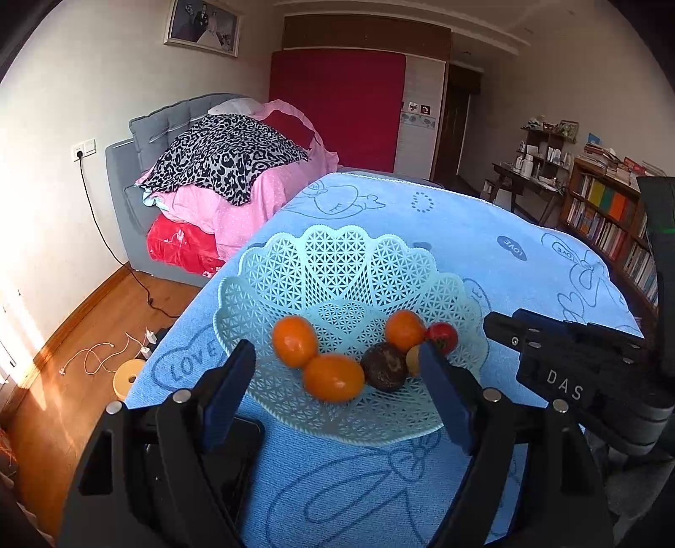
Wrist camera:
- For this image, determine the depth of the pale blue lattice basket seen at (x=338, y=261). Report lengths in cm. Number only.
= 27.6
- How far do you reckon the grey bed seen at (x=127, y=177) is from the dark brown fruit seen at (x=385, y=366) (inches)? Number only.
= 66.0
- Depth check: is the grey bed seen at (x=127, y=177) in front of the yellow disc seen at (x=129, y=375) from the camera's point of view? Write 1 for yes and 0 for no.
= 0
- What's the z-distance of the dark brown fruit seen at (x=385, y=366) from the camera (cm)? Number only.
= 18.4
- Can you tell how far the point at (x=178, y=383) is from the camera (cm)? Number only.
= 16.3
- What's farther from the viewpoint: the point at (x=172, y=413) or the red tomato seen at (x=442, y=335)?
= red tomato seen at (x=442, y=335)
